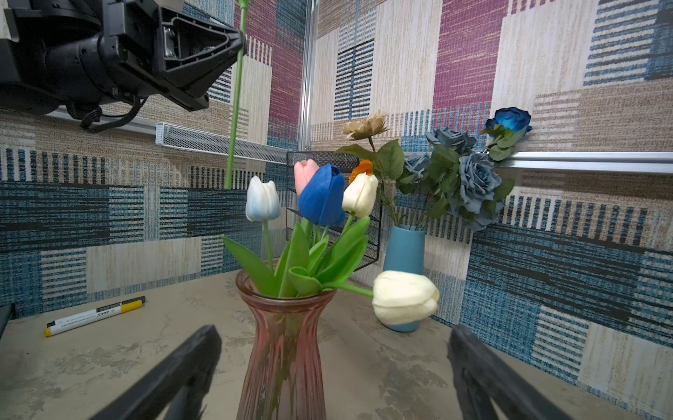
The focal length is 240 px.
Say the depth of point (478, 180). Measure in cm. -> Approximately 41.7 cm.
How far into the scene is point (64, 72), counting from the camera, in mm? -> Close to 225 mm.
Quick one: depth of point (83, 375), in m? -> It's about 0.357 m away.
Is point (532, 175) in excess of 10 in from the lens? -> yes
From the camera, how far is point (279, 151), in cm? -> It's about 88.1 cm away.
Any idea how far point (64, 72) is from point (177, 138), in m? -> I'd say 0.449 m.
